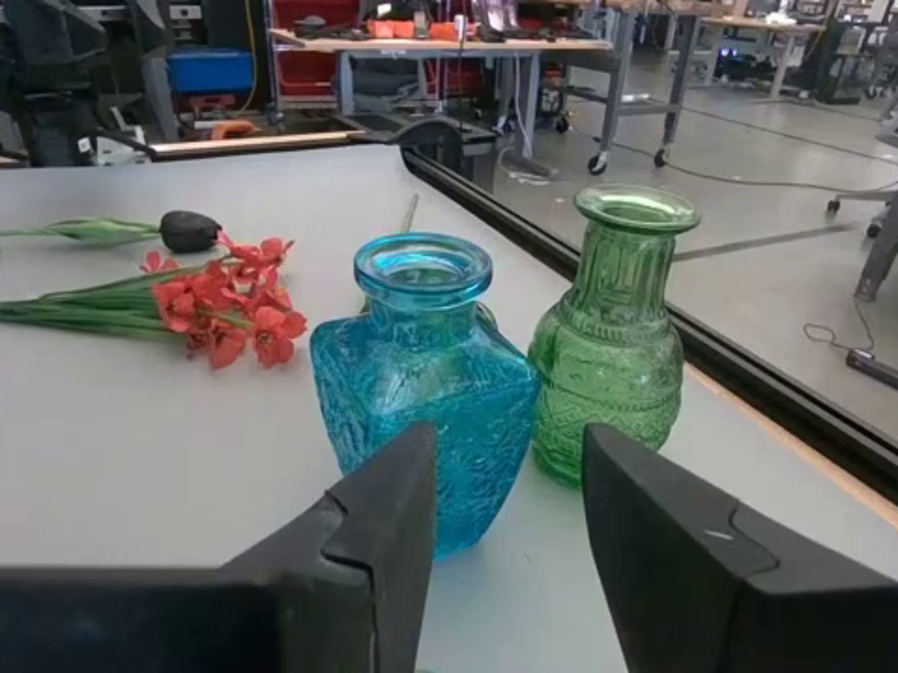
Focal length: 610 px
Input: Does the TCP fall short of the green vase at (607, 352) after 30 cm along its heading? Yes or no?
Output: no
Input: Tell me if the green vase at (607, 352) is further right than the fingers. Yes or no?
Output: yes
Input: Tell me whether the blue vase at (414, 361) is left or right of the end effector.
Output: left
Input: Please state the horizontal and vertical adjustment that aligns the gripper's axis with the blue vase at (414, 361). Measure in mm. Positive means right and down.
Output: (-25, 21)
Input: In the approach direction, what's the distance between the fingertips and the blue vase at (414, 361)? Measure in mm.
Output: 87
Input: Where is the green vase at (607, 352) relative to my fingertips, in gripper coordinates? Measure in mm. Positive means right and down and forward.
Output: (52, 39, 140)
